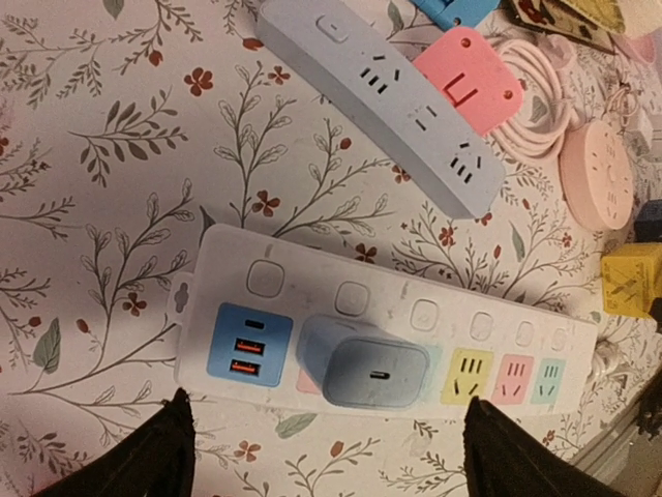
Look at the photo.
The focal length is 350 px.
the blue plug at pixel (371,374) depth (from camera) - 4.7 in
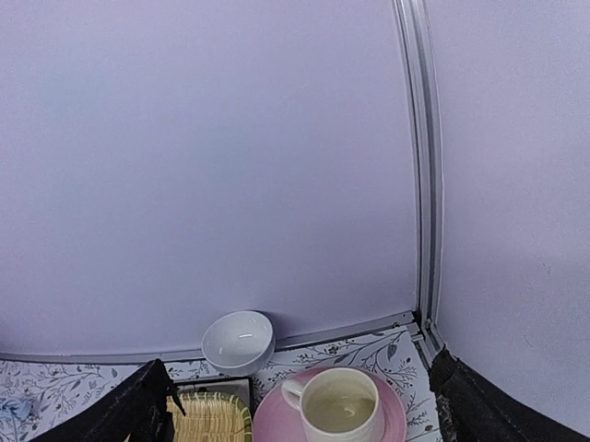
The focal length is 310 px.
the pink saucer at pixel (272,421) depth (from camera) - 14.1 in
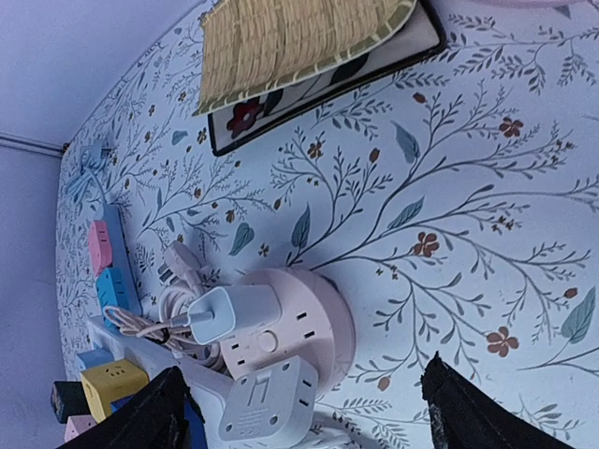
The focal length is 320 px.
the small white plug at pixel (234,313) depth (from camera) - 6.6 in
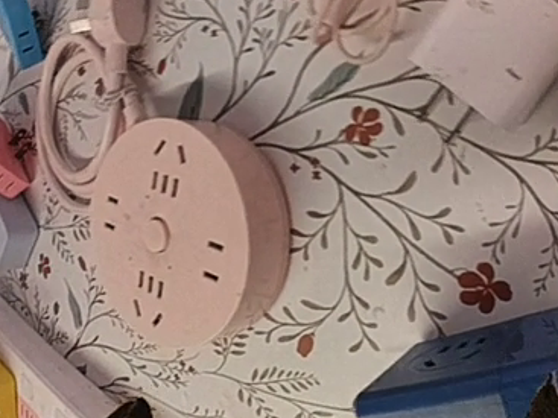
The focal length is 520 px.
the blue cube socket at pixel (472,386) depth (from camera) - 4.7 in
